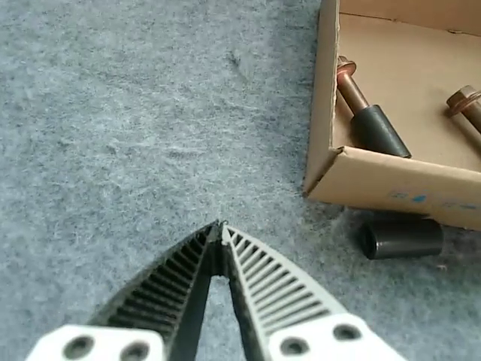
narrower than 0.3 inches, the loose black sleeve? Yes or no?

no

